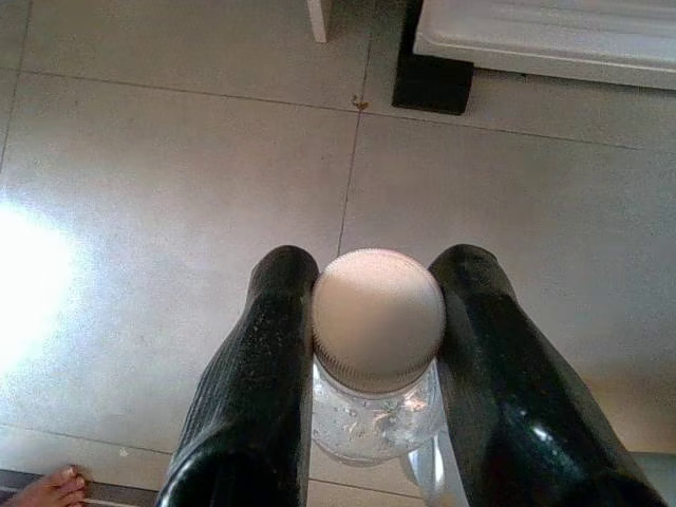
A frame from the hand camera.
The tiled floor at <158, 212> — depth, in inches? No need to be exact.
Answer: 28 inches.
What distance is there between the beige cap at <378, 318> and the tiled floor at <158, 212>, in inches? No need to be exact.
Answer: 28 inches.
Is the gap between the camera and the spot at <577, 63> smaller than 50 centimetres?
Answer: No.
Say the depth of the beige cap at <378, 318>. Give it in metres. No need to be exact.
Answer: 0.08 metres.
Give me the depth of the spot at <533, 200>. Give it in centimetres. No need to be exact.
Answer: 68 centimetres.
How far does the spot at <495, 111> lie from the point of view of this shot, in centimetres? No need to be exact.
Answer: 68 centimetres.
